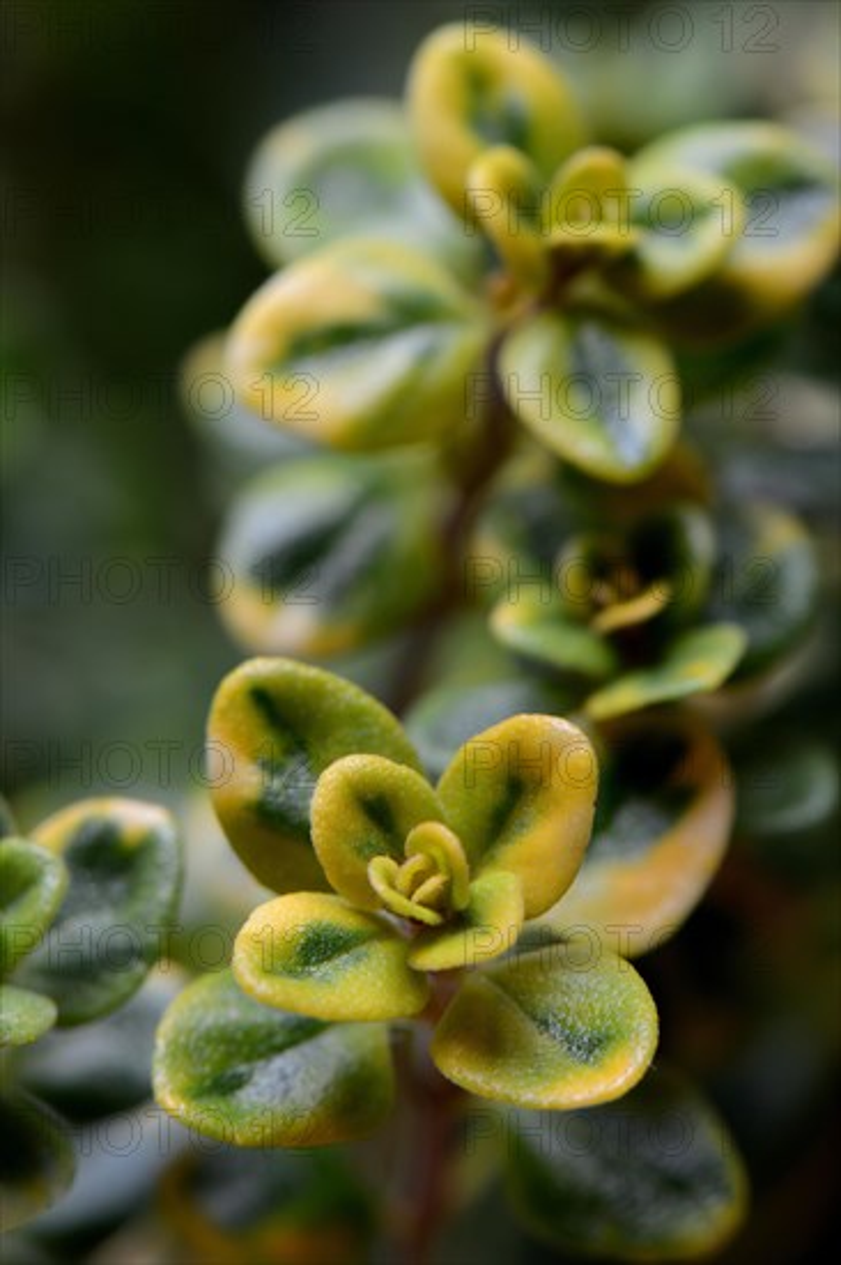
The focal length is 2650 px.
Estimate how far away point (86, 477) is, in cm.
12.4
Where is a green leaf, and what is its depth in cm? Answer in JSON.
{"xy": [359, 348], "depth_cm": 9.0}
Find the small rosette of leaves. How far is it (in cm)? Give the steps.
Location: (400, 914)
Edges: (221, 688), (557, 1107)
Span in pixels = √((557 − 221)² + (1107 − 688)²) = 537 px
True span ≈ 1.5 cm
Distance = focal length × true span ÷ span in pixels = 2650 × 1.5 ÷ 537 = 7.4 cm
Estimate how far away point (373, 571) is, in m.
0.097
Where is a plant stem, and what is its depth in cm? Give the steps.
Location: (458, 534)
Edges: (398, 714), (495, 346)
Span in pixels = √((495 − 398)² + (714 − 346)²) = 381 px
True span ≈ 1.4 cm
Distance = focal length × true span ÷ span in pixels = 2650 × 1.4 ÷ 381 = 9.7 cm
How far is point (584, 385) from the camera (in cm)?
8.7
